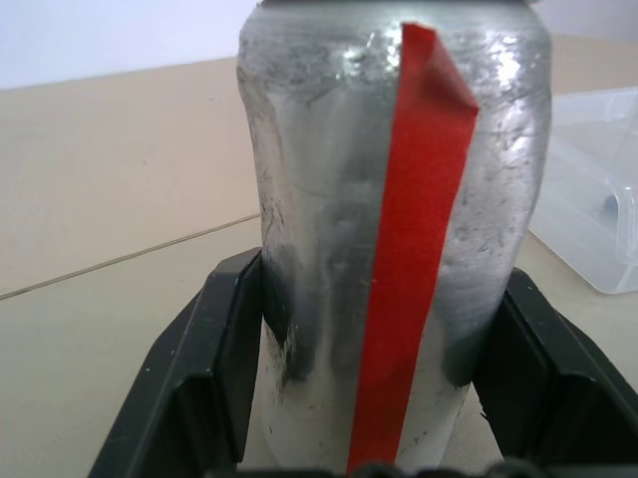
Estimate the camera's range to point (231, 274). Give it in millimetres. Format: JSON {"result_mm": 78}
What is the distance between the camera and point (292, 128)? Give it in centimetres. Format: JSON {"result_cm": 5.9}
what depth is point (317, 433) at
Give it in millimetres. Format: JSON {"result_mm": 81}
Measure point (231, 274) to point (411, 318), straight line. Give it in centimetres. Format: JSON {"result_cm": 3.6}
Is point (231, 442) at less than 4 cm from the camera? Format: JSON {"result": false}
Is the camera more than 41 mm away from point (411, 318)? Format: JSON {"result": true}
